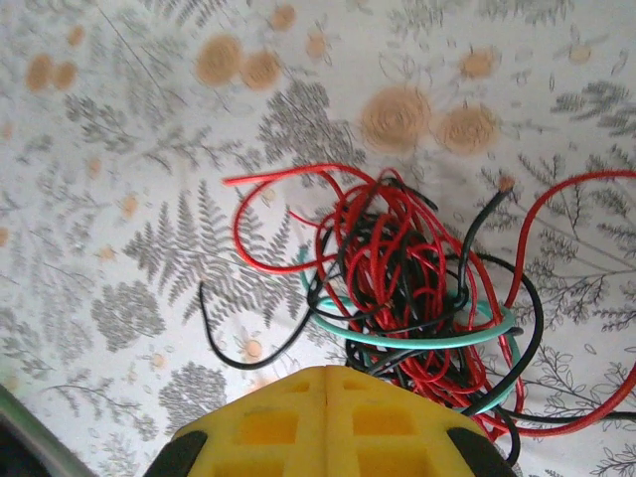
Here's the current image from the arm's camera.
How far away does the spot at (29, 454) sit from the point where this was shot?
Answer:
12.3 inches
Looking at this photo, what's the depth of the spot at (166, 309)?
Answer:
10.9 inches
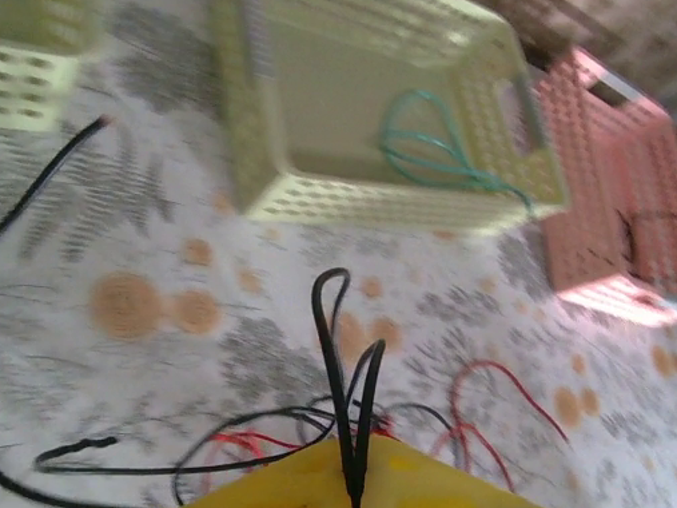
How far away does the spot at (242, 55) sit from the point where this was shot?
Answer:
13.6 inches
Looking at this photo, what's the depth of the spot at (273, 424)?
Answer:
12.7 inches
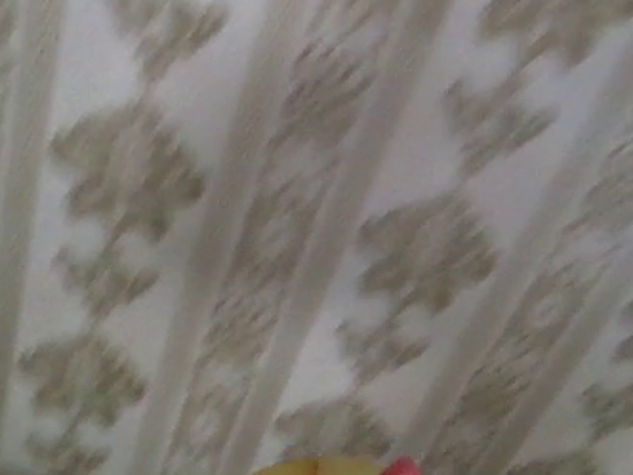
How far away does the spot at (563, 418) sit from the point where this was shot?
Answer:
16.3 inches
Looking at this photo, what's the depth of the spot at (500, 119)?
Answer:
12.3 inches
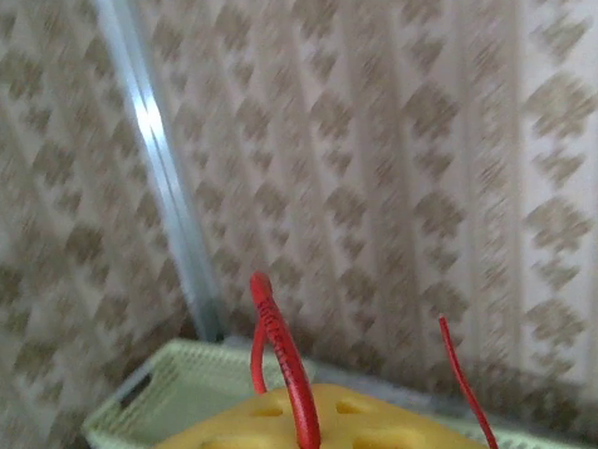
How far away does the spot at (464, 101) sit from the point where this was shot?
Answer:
22.0 inches
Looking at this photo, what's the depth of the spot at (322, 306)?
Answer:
33.1 inches
